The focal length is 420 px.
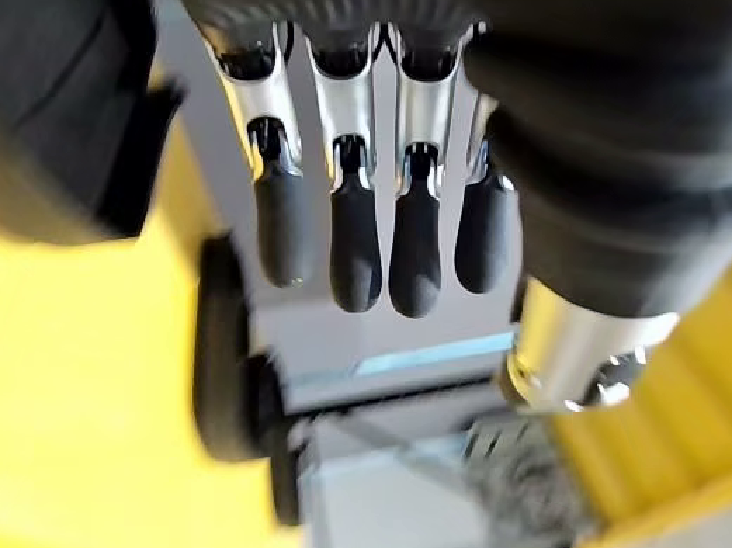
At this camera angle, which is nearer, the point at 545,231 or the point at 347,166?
the point at 545,231

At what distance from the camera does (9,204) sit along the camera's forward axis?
5.71 inches

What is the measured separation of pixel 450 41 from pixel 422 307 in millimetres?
86

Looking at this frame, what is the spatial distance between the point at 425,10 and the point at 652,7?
40 millimetres

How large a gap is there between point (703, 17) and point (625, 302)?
47 mm

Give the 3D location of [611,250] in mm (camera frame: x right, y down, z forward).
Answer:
(40, -4, 64)

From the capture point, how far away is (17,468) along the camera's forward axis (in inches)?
6.02

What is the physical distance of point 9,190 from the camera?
14.2 centimetres

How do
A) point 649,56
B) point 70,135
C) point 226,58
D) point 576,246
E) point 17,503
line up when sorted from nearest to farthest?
point 649,56 < point 576,246 < point 226,58 < point 17,503 < point 70,135

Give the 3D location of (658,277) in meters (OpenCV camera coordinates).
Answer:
(0.048, 0.001, 0.065)

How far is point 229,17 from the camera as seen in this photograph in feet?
0.277

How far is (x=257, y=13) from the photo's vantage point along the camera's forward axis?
0.082 m

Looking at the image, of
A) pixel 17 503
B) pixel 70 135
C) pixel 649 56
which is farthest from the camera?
pixel 70 135

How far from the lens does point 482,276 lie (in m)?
0.149

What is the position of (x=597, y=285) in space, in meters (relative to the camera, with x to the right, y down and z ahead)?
(0.039, 0.002, 0.068)

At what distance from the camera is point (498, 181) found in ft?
0.418

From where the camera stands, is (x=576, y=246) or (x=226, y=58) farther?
(x=226, y=58)

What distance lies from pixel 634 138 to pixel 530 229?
0.092 feet

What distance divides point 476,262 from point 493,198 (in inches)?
0.97

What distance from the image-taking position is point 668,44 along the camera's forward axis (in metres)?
0.043

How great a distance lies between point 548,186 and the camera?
0.211 feet

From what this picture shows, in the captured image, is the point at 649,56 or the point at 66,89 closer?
the point at 649,56
